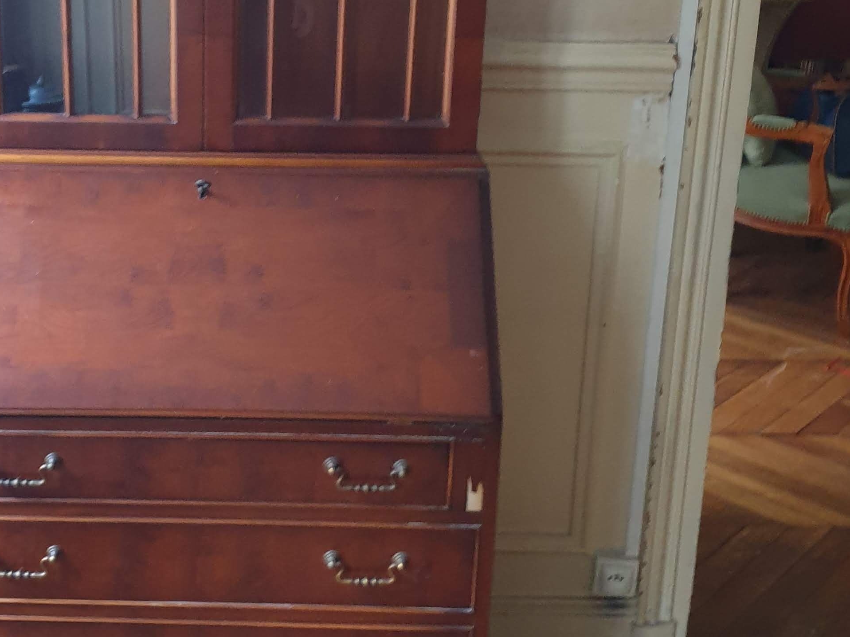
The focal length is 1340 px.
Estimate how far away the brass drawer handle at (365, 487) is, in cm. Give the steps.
Endpoints: (323, 468), (409, 471)
True size ≈ 11.1 cm
Size in pixels = sqrt((409 - 323)^2 + (471 - 468)^2) = 86 px
Depth = focal length * true size / size in pixels = 1340 * 11.1 / 86 = 173.0 cm
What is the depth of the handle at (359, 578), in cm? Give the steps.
Endpoints: (323, 564), (408, 565)
True size ≈ 11.3 cm
Size in pixels = sqrt((408 - 323)^2 + (565 - 564)^2) = 85 px
Depth = focal length * true size / size in pixels = 1340 * 11.3 / 85 = 178.1 cm
